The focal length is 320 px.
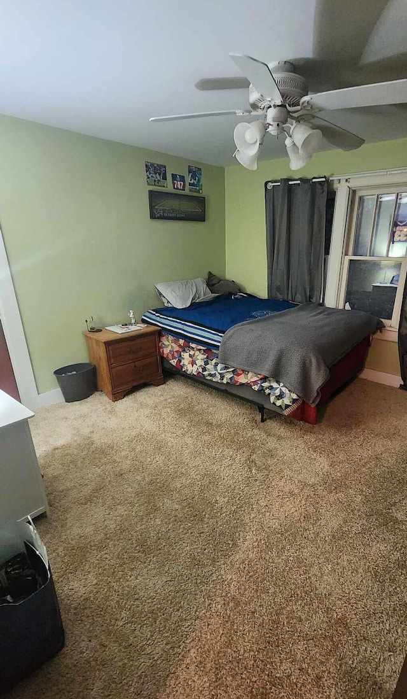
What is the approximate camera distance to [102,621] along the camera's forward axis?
123 centimetres

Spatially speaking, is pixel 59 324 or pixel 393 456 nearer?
pixel 393 456

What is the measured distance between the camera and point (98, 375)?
3.01 metres

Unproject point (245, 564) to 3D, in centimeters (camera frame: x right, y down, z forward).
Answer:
(19, 97, 144)

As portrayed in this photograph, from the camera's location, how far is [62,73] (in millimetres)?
1714

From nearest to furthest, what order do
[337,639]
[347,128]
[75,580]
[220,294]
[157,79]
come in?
1. [337,639]
2. [75,580]
3. [157,79]
4. [347,128]
5. [220,294]

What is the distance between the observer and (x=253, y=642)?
1.16m

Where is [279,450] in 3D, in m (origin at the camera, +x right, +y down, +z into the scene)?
(0.52, 0.69, 2.20)

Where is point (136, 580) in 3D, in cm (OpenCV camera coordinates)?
(-29, 100, 138)

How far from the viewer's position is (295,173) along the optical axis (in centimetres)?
342

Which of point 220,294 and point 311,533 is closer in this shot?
point 311,533

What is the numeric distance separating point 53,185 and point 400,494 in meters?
3.28

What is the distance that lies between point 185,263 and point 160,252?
1.26ft

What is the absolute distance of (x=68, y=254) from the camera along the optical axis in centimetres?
279

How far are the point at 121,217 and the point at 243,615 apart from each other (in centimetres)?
309

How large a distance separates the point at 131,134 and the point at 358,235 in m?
2.38

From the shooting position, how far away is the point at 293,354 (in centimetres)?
221

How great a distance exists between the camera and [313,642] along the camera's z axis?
1.16m

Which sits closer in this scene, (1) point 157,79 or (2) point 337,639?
(2) point 337,639

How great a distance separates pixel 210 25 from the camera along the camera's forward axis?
135 cm

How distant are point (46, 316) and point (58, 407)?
81 centimetres

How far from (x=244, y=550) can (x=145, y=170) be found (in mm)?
3259

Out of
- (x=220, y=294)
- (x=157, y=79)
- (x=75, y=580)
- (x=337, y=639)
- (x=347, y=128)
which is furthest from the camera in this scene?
(x=220, y=294)
